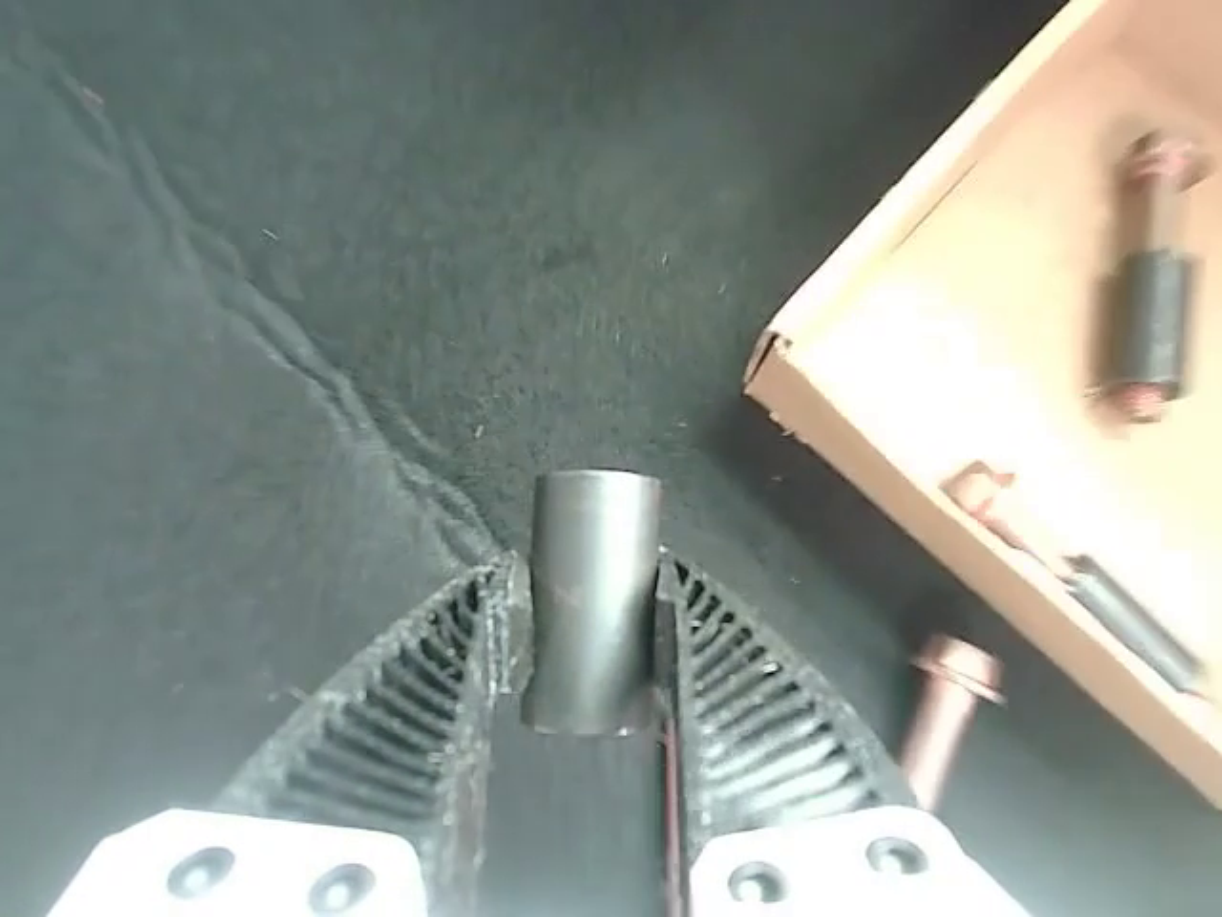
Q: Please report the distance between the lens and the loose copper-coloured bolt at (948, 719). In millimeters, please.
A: 211 mm
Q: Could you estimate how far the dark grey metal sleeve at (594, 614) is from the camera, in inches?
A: 4.9 in
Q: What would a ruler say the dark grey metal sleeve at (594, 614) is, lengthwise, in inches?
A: 1.5 in
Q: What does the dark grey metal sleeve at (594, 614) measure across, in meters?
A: 0.018 m
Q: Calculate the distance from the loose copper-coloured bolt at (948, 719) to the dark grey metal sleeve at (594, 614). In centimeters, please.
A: 12.7 cm
